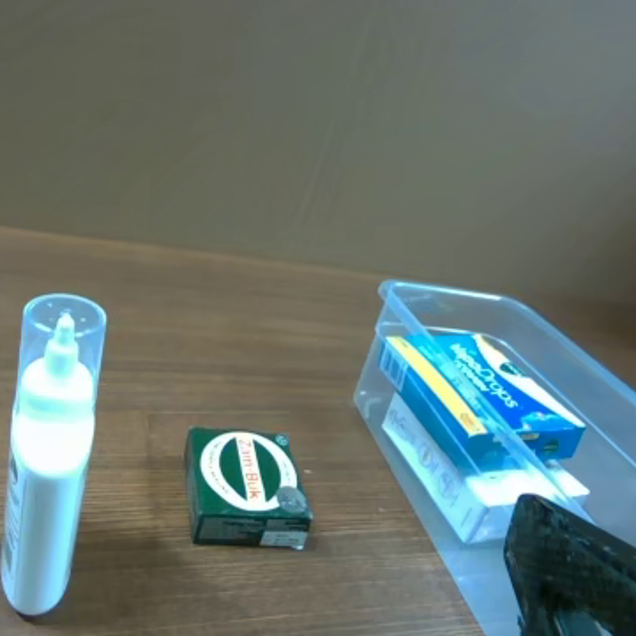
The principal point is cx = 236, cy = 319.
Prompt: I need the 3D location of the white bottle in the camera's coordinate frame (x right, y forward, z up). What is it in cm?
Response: (-6.0, 20.3, 0.0)

